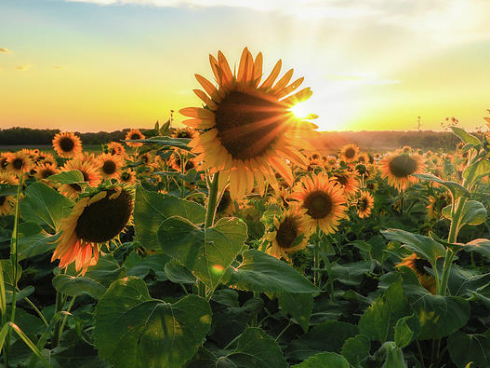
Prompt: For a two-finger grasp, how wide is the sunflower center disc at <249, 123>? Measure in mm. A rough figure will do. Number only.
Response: 105

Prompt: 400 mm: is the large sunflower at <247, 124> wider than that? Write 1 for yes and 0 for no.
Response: 0

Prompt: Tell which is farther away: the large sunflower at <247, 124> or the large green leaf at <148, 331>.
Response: large sunflower

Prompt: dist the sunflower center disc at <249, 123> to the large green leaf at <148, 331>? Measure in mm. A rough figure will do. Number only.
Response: 350

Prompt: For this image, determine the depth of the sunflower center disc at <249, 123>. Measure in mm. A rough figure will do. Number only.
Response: 905

